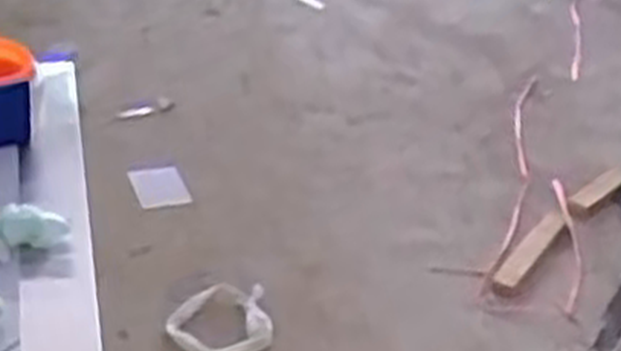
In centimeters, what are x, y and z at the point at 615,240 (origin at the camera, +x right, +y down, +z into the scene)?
(44.8, 9.6, 169.2)

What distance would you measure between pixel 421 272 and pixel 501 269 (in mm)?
112

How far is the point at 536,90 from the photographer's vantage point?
82.48 inches

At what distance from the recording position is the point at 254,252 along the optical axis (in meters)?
1.62

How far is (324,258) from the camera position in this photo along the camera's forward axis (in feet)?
5.37

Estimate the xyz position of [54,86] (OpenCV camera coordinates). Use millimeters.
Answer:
(-229, -80, 1007)

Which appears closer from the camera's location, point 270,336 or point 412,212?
point 270,336

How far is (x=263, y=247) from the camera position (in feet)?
5.38

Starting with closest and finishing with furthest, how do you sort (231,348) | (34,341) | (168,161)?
1. (34,341)
2. (231,348)
3. (168,161)

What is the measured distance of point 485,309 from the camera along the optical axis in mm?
1549

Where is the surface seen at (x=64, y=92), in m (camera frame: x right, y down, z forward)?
(-0.226, -0.076, 1.037)

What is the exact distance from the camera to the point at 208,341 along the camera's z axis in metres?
1.46

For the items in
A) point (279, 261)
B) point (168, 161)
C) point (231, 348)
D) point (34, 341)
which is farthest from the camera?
point (168, 161)

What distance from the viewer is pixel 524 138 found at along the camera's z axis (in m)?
1.94

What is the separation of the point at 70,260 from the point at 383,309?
0.77m

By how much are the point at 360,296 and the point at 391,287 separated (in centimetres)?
4.6

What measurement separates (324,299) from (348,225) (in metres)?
0.17

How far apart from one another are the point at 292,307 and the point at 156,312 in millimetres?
187

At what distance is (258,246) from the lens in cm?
164.1

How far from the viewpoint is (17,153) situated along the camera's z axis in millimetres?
962

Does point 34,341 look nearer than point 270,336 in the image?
Yes

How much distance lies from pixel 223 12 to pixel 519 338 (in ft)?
4.26
